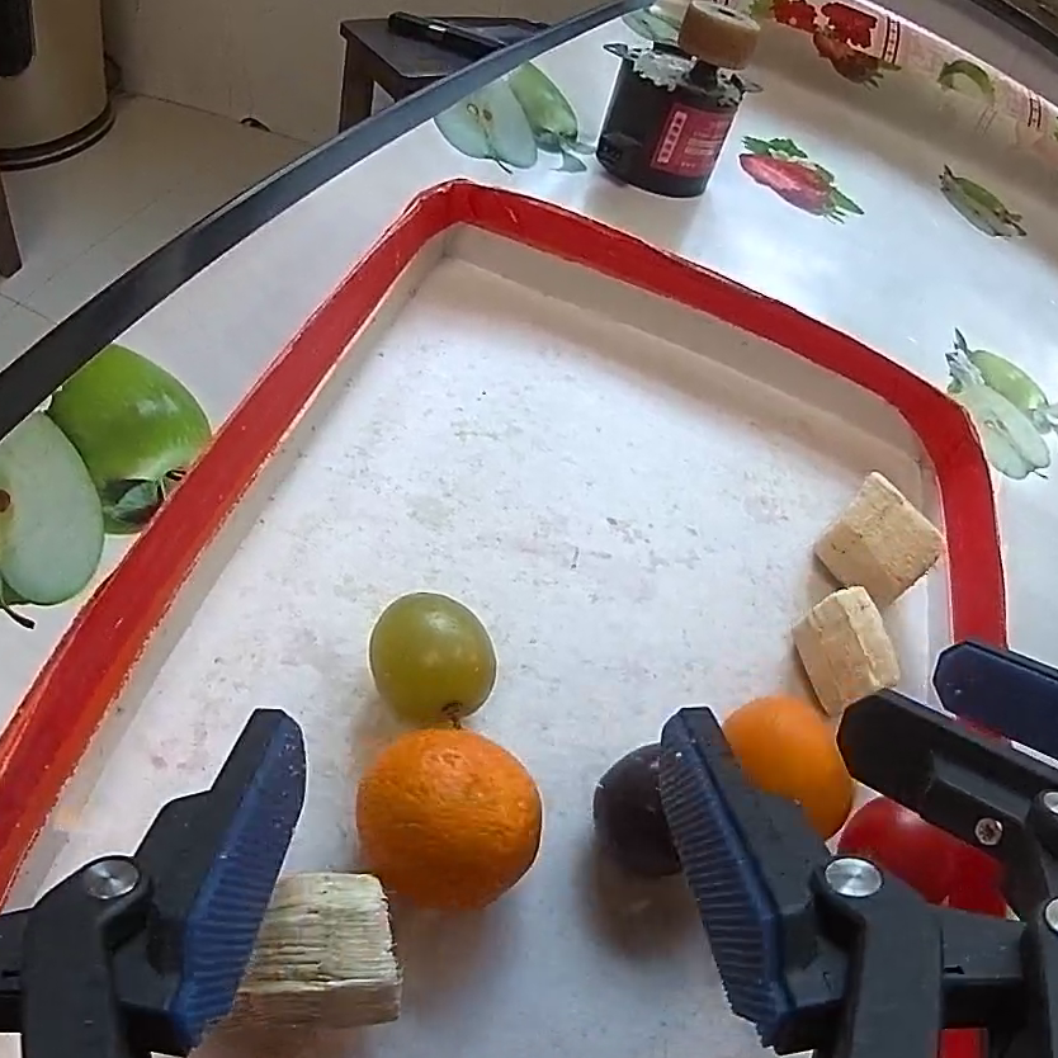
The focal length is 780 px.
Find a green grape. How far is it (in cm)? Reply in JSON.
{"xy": [430, 650], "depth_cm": 15.3}
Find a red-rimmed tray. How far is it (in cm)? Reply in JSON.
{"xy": [78, 689], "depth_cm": 13.1}
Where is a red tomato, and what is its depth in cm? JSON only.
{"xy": [882, 832], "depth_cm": 14.9}
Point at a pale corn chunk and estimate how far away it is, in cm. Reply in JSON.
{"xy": [882, 546], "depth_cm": 19.7}
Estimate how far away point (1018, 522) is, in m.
0.26
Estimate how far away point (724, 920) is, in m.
0.08
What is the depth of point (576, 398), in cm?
23.4
